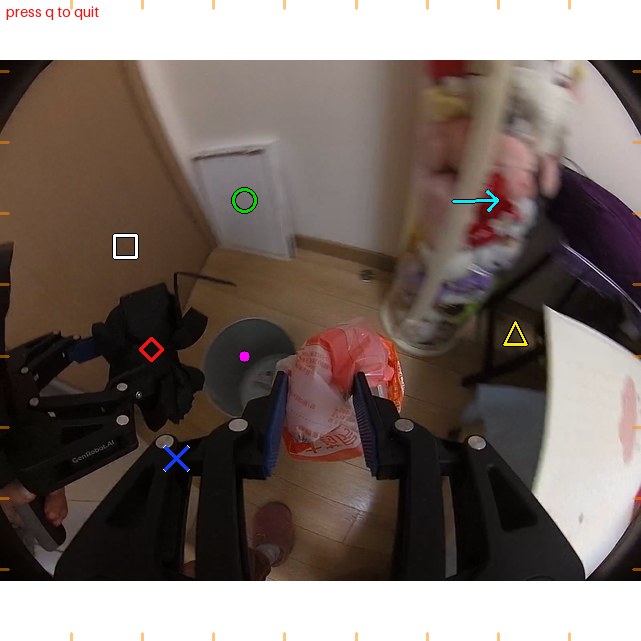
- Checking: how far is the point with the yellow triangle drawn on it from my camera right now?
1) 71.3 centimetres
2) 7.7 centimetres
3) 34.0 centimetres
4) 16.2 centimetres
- 1) 71.3 centimetres
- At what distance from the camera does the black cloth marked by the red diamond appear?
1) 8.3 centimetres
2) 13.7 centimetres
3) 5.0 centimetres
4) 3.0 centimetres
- 2) 13.7 centimetres
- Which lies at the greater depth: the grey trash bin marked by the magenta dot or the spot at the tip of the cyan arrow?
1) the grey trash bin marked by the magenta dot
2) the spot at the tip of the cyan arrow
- 1) the grey trash bin marked by the magenta dot
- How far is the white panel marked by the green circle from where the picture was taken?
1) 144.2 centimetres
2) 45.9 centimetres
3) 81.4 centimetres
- 3) 81.4 centimetres
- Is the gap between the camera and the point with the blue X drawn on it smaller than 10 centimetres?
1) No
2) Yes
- 2) Yes
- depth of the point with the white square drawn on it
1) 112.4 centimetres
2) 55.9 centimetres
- 2) 55.9 centimetres
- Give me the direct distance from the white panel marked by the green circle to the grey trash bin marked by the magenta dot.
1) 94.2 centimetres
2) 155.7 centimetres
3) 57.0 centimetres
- 3) 57.0 centimetres
